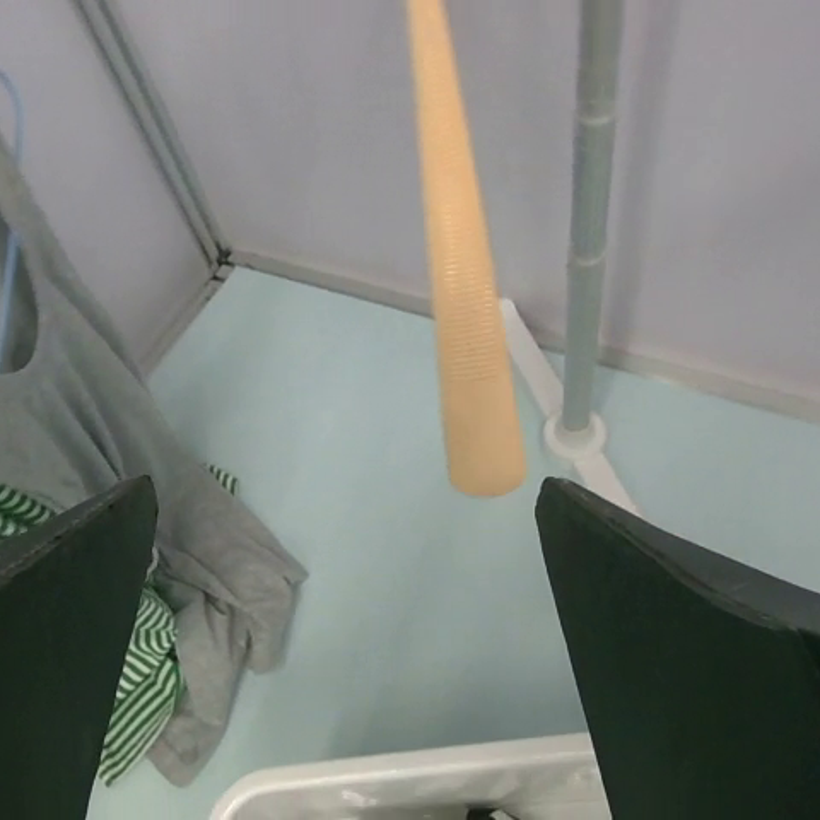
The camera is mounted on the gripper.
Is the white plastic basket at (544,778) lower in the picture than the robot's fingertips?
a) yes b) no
a
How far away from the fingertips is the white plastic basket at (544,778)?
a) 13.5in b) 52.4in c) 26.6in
a
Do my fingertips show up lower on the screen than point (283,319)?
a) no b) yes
b
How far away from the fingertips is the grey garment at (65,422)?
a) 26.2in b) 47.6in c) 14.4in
c
